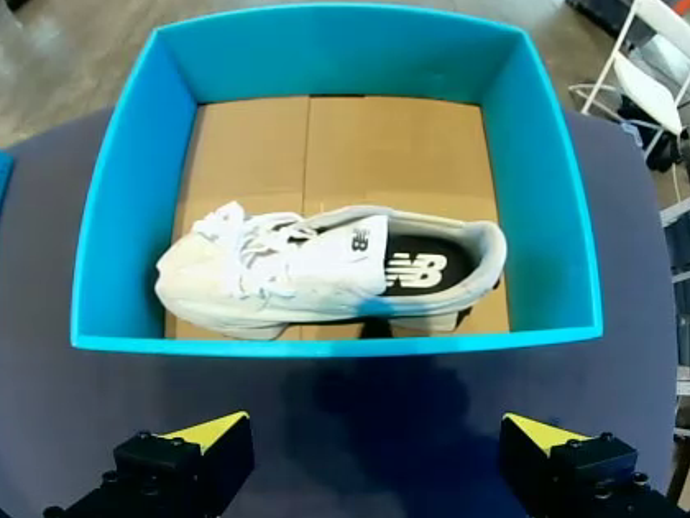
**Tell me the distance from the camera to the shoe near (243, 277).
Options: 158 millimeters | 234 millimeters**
234 millimeters

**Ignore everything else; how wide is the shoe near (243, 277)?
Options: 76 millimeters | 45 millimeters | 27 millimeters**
76 millimeters

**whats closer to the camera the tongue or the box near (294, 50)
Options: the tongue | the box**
the tongue

